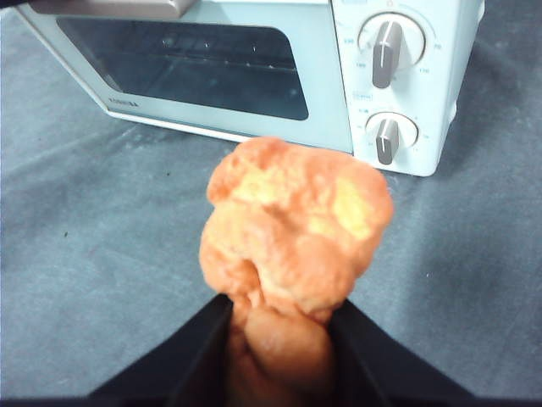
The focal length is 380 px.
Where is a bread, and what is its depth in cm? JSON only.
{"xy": [298, 220], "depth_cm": 9.3}
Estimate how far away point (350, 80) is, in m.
0.25
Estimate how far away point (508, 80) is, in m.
0.37
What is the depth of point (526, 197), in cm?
30.8
